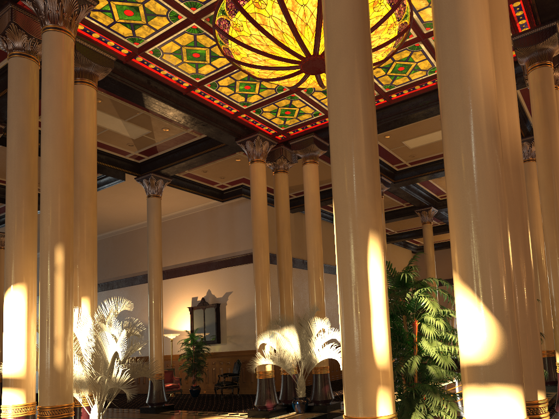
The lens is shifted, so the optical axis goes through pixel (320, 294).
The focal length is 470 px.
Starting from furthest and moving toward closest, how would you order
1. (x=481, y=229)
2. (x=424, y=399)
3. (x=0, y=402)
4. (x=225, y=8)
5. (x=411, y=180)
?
(x=0, y=402) > (x=411, y=180) > (x=225, y=8) > (x=424, y=399) > (x=481, y=229)

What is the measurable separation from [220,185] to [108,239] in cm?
740

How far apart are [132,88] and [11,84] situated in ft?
7.36

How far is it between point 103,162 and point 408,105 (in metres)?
7.08

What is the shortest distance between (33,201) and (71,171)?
840 millimetres

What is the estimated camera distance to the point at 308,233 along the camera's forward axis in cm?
1025

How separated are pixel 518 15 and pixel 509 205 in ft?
17.7

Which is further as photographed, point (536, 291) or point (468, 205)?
point (536, 291)

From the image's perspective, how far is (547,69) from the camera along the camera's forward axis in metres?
7.11

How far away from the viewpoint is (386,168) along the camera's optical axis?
13220mm

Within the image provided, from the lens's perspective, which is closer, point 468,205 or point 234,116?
point 468,205

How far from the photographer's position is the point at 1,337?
16.1m

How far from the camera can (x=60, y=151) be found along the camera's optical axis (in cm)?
554

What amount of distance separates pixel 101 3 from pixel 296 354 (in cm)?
669

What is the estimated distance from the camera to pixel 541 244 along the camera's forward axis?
1093 centimetres

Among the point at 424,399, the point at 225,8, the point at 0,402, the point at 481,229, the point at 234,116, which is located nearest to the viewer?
the point at 481,229

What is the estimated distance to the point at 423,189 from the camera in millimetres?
15493

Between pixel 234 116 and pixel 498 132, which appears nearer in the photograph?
pixel 498 132

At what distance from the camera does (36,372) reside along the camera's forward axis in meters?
21.2

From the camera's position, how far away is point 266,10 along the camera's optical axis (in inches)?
248

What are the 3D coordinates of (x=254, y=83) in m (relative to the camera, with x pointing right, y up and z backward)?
(-1.18, 3.83, -8.61)

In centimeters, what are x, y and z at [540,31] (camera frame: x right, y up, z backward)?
(327, 390, -704)

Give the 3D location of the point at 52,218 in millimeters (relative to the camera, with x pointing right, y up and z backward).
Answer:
(-3033, 864, -5427)
